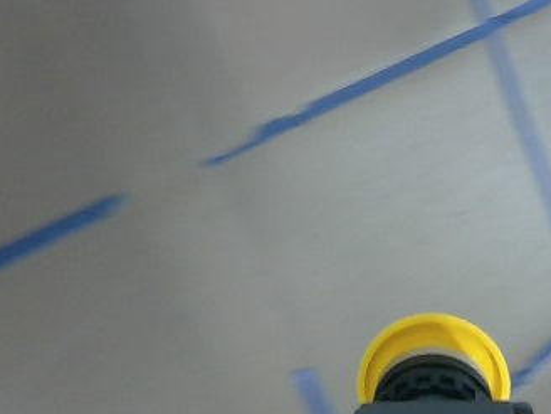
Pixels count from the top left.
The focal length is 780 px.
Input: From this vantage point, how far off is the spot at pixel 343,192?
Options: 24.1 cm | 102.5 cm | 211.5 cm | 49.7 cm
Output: 49.7 cm
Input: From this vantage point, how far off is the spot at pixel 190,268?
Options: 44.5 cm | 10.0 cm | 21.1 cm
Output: 44.5 cm
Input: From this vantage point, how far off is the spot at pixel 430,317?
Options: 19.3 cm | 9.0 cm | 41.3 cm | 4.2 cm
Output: 19.3 cm
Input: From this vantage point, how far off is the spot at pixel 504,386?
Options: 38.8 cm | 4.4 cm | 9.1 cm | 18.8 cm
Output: 18.8 cm
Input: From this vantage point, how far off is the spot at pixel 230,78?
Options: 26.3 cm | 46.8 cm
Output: 46.8 cm
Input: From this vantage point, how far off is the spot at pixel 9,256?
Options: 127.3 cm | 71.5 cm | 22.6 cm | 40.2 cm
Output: 40.2 cm
